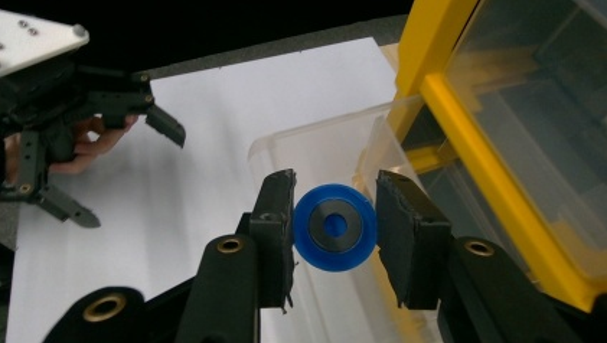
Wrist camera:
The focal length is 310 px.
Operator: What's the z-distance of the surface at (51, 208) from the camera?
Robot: 0.219 m
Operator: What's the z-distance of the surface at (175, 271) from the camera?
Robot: 0.324 m
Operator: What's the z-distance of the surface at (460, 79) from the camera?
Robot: 0.159 m
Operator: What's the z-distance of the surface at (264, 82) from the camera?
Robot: 0.454 m
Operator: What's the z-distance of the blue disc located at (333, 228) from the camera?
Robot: 0.085 m
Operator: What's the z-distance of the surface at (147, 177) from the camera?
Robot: 0.374 m
